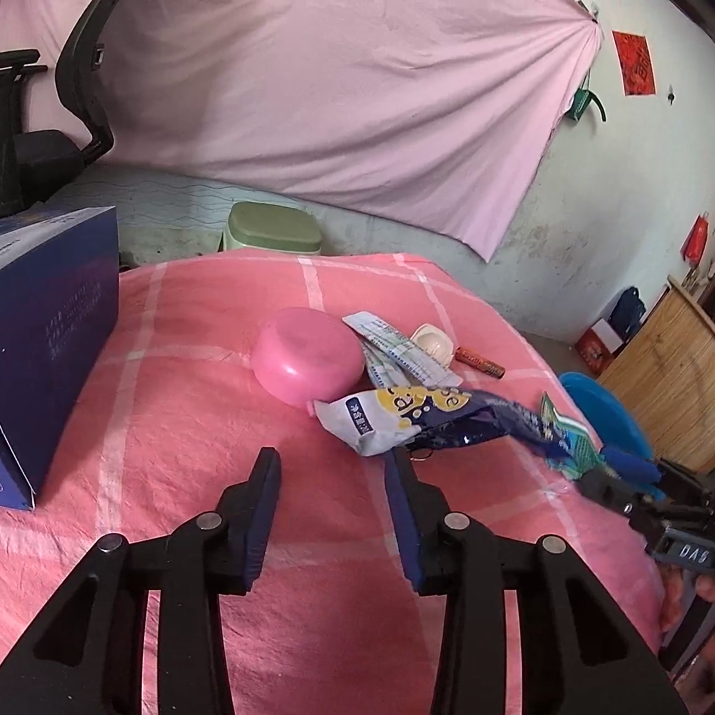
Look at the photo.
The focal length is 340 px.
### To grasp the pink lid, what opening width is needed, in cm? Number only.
5.0

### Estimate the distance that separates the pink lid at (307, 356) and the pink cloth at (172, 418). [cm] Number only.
6.5

